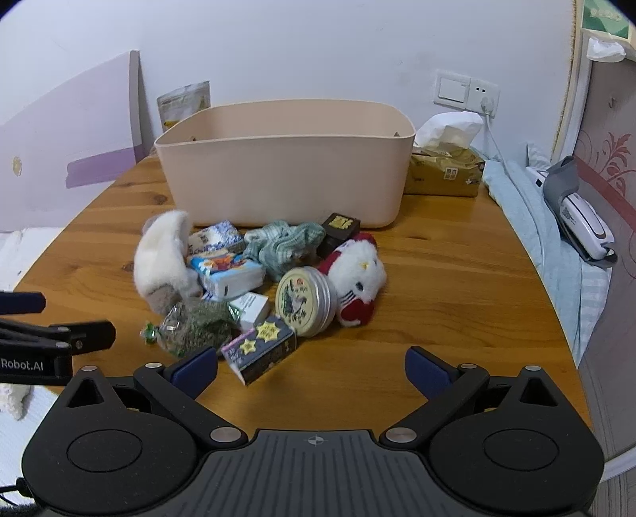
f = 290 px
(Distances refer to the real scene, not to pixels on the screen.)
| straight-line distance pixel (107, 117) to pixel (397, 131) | 79.5cm |
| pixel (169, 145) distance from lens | 26.1cm |
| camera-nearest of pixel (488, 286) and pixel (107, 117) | Pixel (488, 286) |
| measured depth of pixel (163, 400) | 6.7cm |
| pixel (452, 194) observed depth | 40.6cm |
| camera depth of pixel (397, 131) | 35.9cm |
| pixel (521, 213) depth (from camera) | 39.3cm |
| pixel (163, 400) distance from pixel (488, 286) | 30.7cm |
